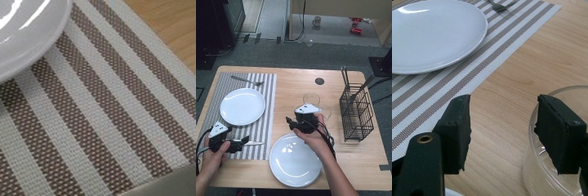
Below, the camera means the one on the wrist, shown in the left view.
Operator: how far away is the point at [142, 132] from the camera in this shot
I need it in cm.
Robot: Roughly 17cm.
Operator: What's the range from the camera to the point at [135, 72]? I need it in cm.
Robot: Approximately 19cm.
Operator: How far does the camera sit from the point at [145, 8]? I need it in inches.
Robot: About 9in.
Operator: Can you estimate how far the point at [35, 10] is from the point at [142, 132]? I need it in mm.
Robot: roughly 93mm
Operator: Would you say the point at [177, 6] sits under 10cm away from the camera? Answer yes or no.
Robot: No
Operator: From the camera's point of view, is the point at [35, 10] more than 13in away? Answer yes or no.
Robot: No
